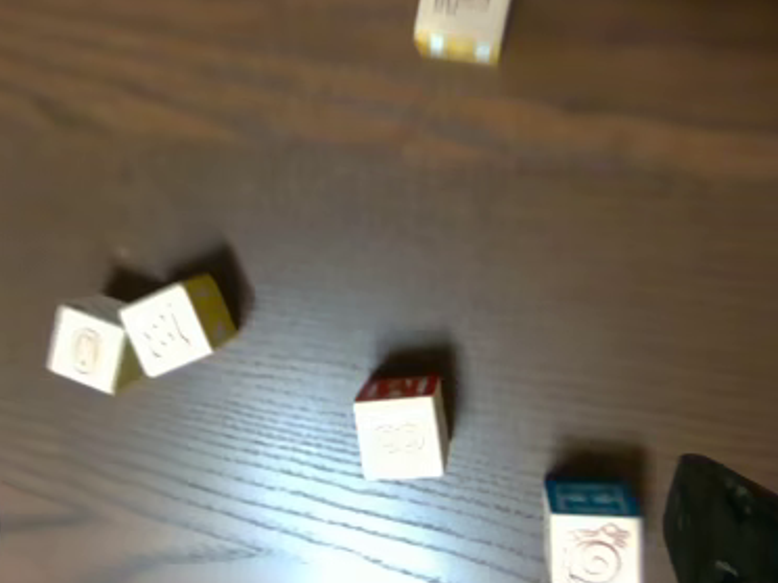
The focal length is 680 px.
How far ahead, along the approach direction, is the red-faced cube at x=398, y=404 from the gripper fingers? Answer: 13.3 centimeters
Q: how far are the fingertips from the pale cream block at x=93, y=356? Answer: 20.3 centimeters
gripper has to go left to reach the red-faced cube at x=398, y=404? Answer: no
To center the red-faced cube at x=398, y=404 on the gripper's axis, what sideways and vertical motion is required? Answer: 2.9 centimeters to the right, then 7.6 centimeters down
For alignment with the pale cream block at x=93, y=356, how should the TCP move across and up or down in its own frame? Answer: 9.2 centimeters to the left, then 7.6 centimeters down
